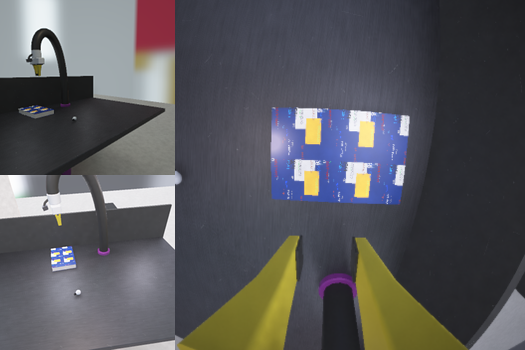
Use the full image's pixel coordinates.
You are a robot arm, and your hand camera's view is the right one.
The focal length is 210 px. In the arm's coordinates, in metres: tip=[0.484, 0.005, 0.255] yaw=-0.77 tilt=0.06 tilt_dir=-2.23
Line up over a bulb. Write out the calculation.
Bulb: at (175, 176)
Spot straight below the gripper: (328, 166)
Error right in the picture ≈ -0.323 m
Error up in the picture ≈ -0.028 m
Picture right, in the arm's axes = (cos(yaw), sin(yaw)) = (cos(-0.77), sin(-0.77)) = (0.718, -0.696)
Picture up, in the arm's axes = (-sin(yaw), cos(yaw)) = (0.696, 0.718)
Move = error right × picture right + error up × picture up = -0.323 × (0.718, -0.696) + (-0.028) × (0.696, 0.718) = (-0.251, 0.205) m
Target = tip + move = (0.484, 0.005) + (-0.251, 0.205) = (0.233, 0.210) m
Distance to move = √((-0.251)² + 0.205²) = 0.324 m
Already lined up (within 0.02 m)? 0.324 ≥ 0.02, so no
